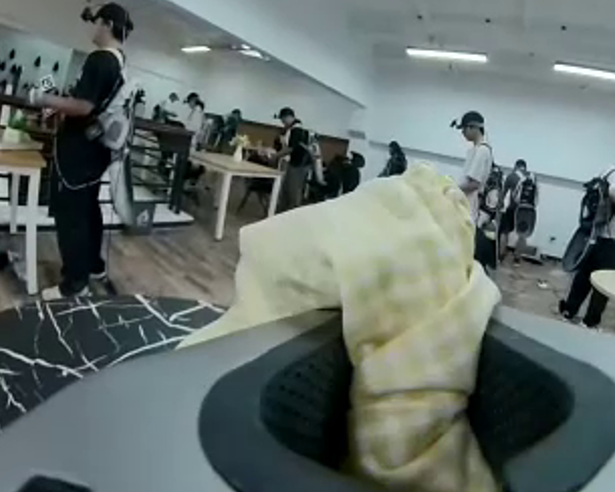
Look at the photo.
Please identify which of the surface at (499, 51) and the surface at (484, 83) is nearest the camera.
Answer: the surface at (499, 51)
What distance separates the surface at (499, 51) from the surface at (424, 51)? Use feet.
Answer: approx. 5.4 ft
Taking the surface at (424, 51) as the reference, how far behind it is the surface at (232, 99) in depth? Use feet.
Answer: approx. 8.1 ft
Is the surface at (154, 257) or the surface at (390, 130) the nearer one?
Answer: the surface at (154, 257)
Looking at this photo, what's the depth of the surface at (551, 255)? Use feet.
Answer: approx. 15.5 ft
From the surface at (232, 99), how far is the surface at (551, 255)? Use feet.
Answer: approx. 24.2 ft
